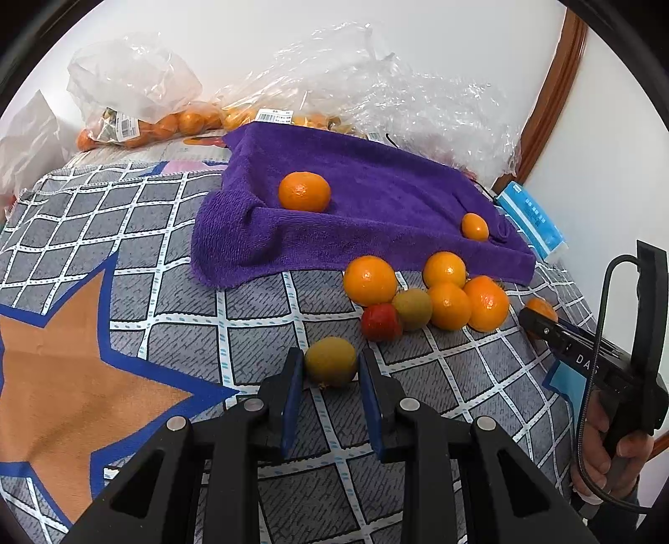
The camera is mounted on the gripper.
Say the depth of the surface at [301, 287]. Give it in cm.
15.4

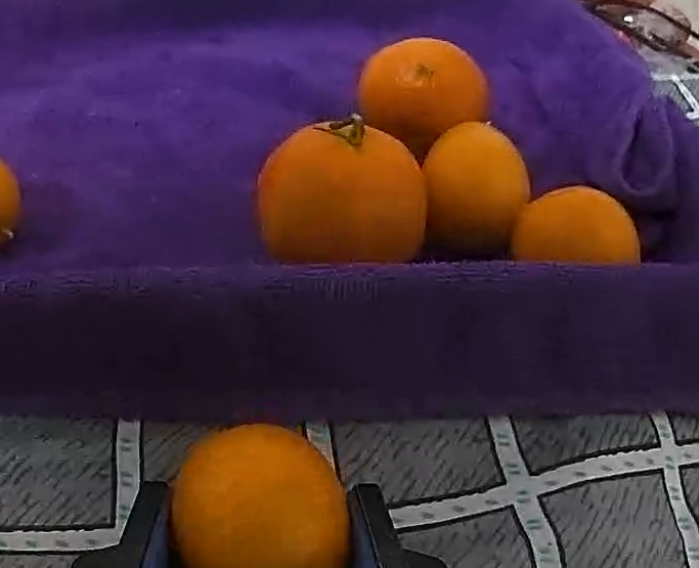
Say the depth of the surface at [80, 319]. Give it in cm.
11.6

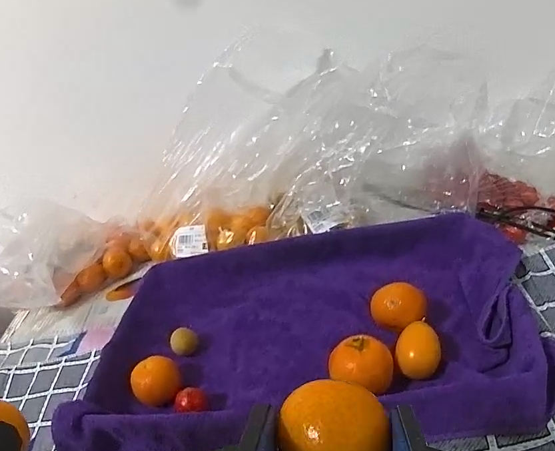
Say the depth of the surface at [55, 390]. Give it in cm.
34.7

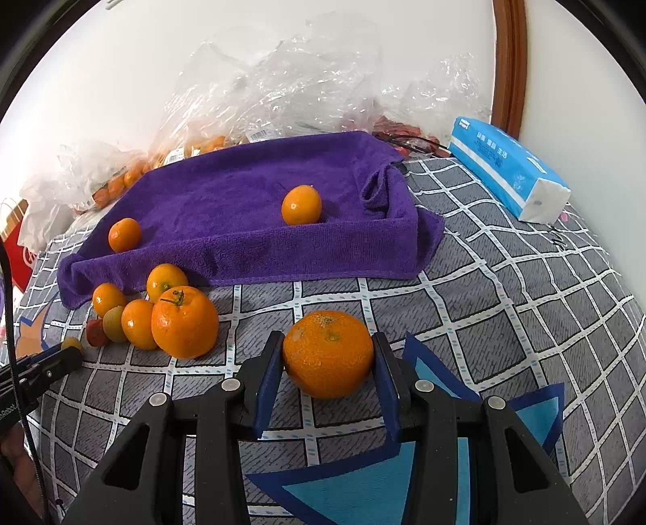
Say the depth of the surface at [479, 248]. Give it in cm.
16.5

